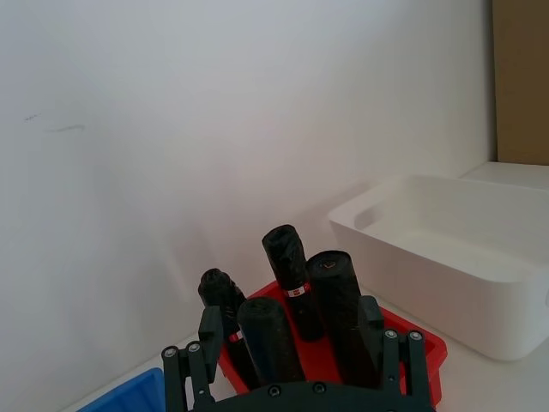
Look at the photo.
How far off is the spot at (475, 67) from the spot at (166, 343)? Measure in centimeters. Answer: 83.7 centimeters
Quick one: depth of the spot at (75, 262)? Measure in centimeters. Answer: 43.7 centimeters
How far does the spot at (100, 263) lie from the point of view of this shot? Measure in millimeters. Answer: 452 millimeters
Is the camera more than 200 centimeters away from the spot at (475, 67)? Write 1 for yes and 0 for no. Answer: 0
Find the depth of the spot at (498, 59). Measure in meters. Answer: 0.720 meters
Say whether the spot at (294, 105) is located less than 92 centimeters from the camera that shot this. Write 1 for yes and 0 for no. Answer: 1
